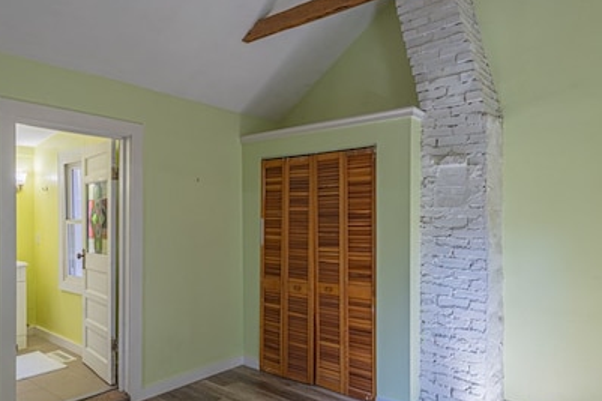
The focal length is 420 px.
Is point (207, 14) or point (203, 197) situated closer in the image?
point (207, 14)

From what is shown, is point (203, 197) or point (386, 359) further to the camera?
point (203, 197)

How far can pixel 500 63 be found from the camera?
3298 mm

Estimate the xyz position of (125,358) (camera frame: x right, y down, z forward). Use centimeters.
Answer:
(-141, 126, 329)

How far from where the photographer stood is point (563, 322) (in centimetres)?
304

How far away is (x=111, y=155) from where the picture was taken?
348cm

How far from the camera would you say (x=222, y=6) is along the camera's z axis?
10.2 feet

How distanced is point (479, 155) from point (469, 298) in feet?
3.40

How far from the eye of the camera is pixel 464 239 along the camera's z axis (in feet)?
10.2

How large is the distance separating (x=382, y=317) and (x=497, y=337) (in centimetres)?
87

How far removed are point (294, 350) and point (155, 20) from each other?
9.49 ft

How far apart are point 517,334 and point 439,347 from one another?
62 cm

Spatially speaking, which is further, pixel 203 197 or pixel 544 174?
pixel 203 197

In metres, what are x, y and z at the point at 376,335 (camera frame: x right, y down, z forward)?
(0.58, 1.06, 3.26)

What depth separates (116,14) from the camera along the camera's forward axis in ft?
9.10

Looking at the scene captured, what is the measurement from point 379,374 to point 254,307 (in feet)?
4.59

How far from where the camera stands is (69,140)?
4.54 meters

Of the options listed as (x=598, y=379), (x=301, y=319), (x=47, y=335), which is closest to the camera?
(x=598, y=379)

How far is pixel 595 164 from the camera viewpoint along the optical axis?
2.94 meters

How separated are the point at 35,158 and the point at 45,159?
36 cm

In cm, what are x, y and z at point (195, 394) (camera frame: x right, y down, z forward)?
(-88, 162, 343)

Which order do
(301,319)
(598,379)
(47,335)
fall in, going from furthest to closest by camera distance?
1. (47,335)
2. (301,319)
3. (598,379)

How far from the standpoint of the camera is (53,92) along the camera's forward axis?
2.86 meters
